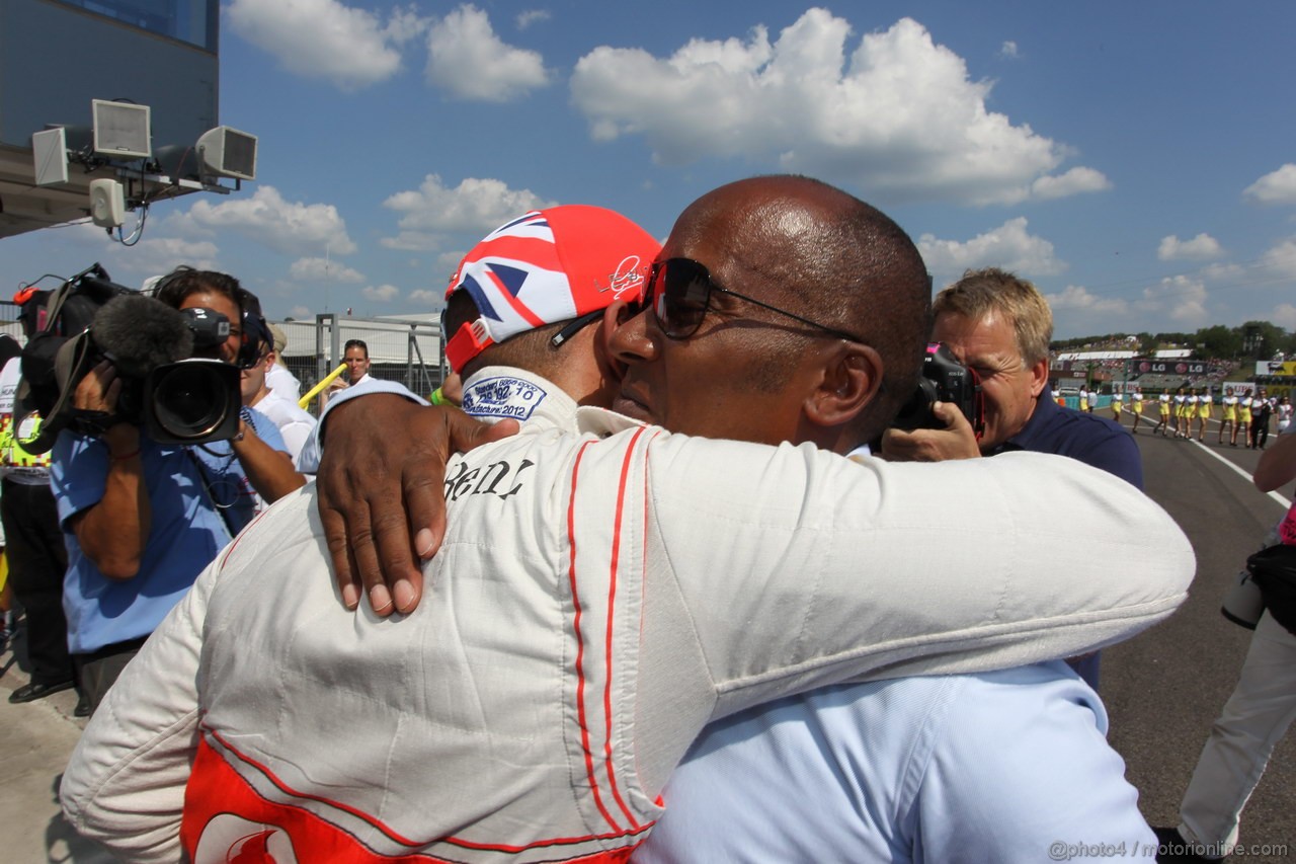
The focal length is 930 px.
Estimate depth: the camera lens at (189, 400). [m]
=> 1.316 meters.
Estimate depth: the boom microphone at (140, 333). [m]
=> 1.290 meters.
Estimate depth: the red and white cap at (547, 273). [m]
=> 0.874 meters.
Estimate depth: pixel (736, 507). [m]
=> 0.523 meters.
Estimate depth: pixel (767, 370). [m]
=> 0.699 meters.
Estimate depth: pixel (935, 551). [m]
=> 0.516 meters.
